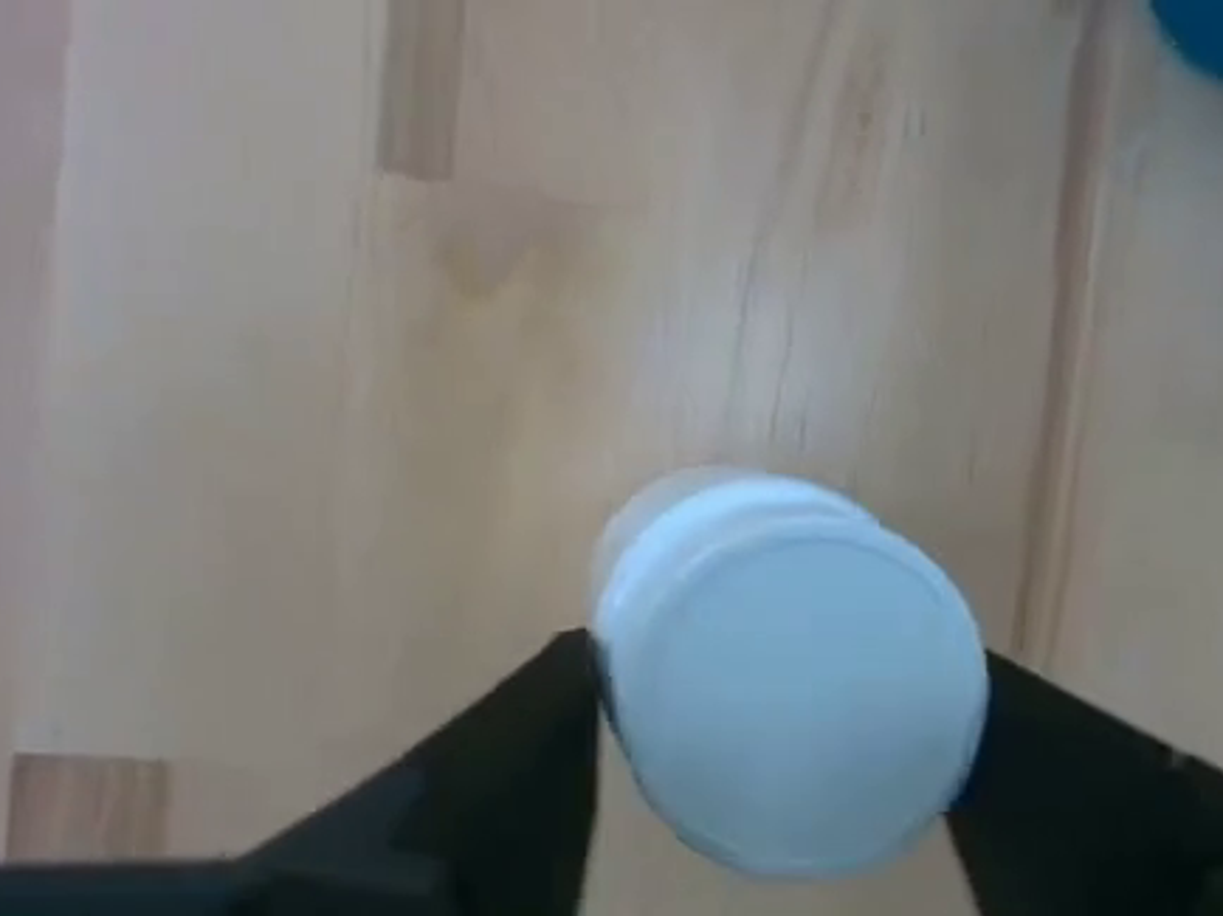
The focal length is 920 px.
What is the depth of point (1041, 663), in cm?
16.8
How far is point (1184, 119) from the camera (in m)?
0.16
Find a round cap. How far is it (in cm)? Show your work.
Pixel: (798, 677)
Edges: (641, 779), (971, 614)
Span in the image = √((971 − 641)² + (779 − 614)²) = 369 px
Physical span ≈ 3.5 cm
Distance from the camera = focal length × physical span / span in the image = 920 × 3.5 / 369 = 8.7 cm
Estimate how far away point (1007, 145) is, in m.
0.16
